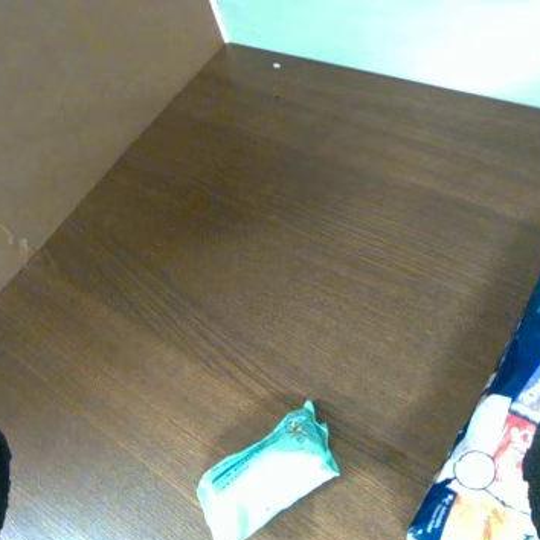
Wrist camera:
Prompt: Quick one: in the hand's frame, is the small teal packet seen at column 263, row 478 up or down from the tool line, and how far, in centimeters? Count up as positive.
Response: -22.3

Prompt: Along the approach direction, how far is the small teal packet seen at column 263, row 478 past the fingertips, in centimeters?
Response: 19.2

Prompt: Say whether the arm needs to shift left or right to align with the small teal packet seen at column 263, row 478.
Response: left

